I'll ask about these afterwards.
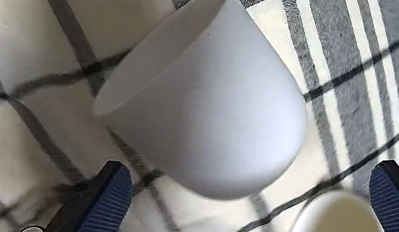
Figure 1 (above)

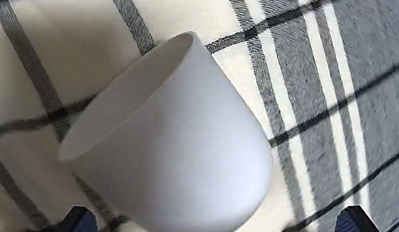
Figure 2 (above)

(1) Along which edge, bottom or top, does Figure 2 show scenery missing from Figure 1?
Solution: top
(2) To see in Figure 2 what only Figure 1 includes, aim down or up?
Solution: down
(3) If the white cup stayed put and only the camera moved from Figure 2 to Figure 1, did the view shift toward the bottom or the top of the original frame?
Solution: the bottom
